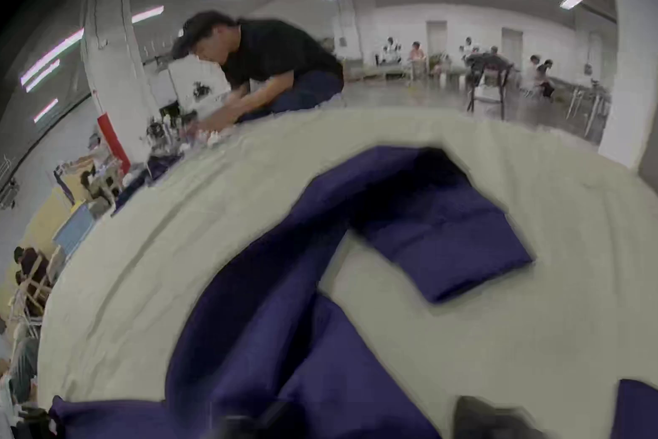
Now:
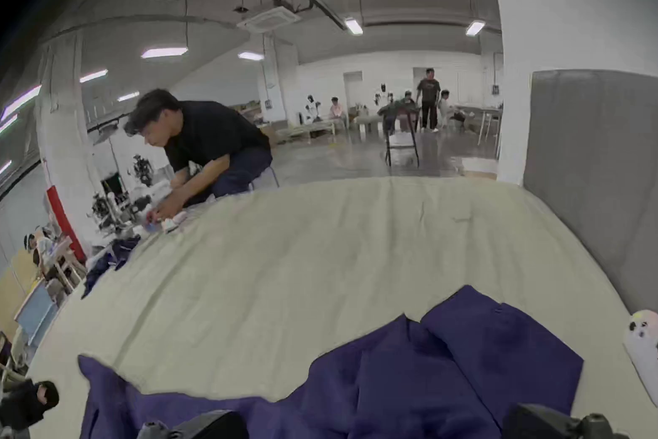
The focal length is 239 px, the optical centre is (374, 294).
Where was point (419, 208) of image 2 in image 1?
[537, 157]
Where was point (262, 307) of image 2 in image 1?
hidden
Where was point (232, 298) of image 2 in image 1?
[257, 227]
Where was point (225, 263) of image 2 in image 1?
[262, 179]
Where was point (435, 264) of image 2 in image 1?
[576, 239]
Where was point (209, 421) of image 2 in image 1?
on the gripper
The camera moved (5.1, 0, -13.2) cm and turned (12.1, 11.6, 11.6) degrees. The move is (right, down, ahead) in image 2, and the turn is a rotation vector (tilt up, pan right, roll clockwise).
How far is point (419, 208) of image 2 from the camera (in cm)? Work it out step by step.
In image 1: (537, 157)
Lens distortion: too large to triangulate
Depth ≈ 49.4 cm
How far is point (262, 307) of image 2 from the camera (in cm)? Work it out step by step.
In image 1: hidden, so can't triangulate
Depth ≈ 31.1 cm
